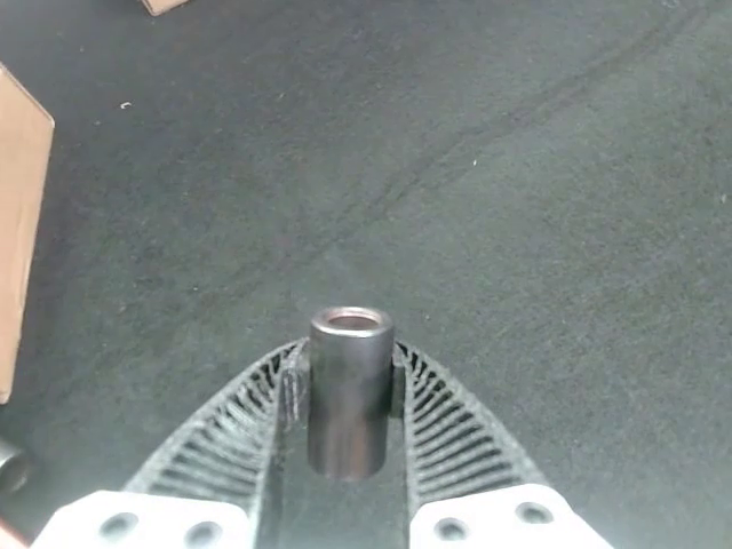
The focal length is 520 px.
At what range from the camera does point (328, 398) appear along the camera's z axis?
0.114 metres

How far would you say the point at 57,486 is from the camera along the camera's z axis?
19.0cm

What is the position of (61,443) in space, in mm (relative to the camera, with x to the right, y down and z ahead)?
(-113, 67, 197)

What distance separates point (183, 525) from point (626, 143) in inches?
8.28

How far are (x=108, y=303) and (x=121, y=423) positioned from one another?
0.052m

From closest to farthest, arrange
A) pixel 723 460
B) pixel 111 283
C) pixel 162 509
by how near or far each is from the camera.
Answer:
pixel 162 509
pixel 723 460
pixel 111 283

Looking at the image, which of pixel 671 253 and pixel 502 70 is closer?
pixel 671 253

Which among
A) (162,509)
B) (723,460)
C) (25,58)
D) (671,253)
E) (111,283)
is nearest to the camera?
(162,509)

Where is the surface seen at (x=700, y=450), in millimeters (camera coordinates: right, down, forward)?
(105, 57, 160)

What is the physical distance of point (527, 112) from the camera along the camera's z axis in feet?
0.744

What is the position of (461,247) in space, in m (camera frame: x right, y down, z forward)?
(0.040, -0.007, 0.205)

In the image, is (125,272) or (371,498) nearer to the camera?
(371,498)

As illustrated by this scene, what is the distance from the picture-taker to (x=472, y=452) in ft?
0.297

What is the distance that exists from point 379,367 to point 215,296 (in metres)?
0.118

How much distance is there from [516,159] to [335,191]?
0.254ft

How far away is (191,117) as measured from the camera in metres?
0.260

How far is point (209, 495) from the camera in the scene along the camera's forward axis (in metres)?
0.081

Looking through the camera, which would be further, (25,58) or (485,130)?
(25,58)

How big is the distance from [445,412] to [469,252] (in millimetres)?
110

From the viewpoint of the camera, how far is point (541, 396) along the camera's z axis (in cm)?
17.6

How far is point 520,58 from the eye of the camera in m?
0.240

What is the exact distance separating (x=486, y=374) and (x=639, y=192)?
0.308 ft

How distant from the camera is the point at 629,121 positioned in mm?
216
